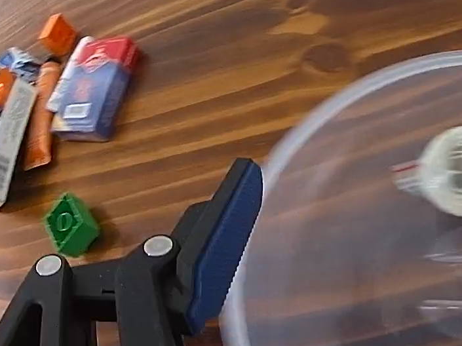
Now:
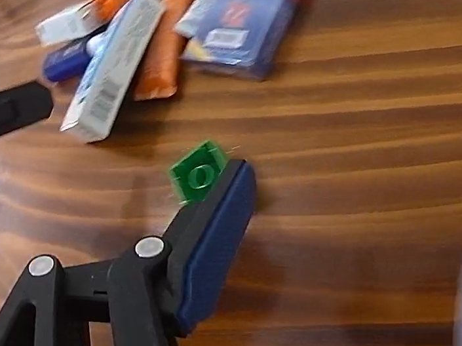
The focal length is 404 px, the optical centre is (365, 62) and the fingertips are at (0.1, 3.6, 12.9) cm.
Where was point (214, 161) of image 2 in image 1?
[70, 208]
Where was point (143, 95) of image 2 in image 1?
[30, 165]
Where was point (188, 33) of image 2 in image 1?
[54, 110]
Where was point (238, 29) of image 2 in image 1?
[85, 102]
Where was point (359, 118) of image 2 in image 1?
[171, 161]
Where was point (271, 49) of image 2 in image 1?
[109, 115]
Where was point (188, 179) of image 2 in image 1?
[56, 225]
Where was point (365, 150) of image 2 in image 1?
[177, 186]
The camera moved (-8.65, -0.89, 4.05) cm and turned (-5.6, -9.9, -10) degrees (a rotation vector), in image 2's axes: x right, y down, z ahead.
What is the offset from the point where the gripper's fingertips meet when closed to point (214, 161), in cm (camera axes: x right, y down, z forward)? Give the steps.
In image 1: (70, 208)
Lens distortion: too large to triangulate
Estimated depth ≈ 19.7 cm
Right of the camera ≈ -8.0 cm
Down from the camera ≈ 5.2 cm
Offset = (right, down, depth) − fingertips = (-8.0, 5.2, 19.7) − (0.1, 3.6, 12.9) = (-8.1, 1.6, 6.8) cm
Between the fingers? no
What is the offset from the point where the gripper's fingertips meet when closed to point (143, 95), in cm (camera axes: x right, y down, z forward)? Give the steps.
In image 1: (30, 165)
Lens distortion: too large to triangulate
Estimated depth ≈ 25.0 cm
Right of the camera ≈ -15.4 cm
Down from the camera ≈ 2.3 cm
Offset = (right, down, depth) − fingertips = (-15.4, 2.3, 25.0) − (0.1, 3.6, 12.9) = (-15.5, -1.3, 12.1) cm
Between the fingers? no
